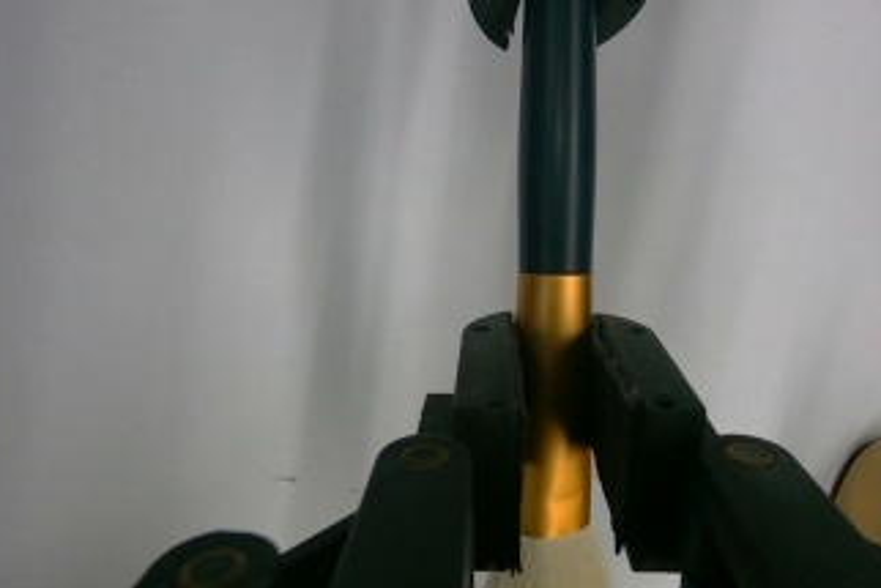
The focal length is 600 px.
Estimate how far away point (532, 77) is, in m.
0.080
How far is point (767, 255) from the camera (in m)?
0.196
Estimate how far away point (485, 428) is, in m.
0.071
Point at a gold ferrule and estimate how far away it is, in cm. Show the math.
Position in the image: (554, 307)
Endpoints: (552, 274), (552, 537)
Span in pixels = 537 - 274 = 263 px
Physical span ≈ 3.9 cm
Depth = focal length * physical span / span in pixels = 600 * 3.9 / 263 = 8.9 cm
